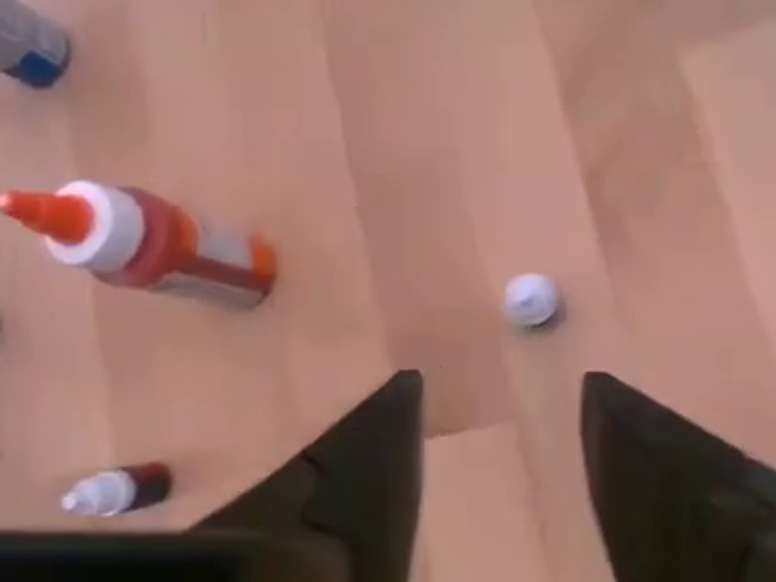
To pick up the white cap at 532,289, how wide is it across? Use a full sentence.
The white cap at 532,289 measures 1.8 centimetres across.

What's the depth of the white cap at 532,289 in this frame? Use a full sentence.
The depth of the white cap at 532,289 is 21.8 centimetres.

